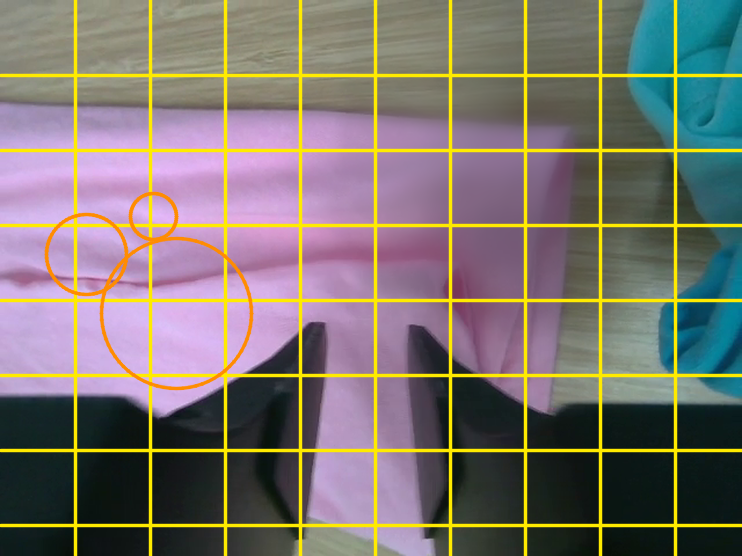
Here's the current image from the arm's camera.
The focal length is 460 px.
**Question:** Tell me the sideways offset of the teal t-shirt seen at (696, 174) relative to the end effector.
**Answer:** right by 7.9 cm

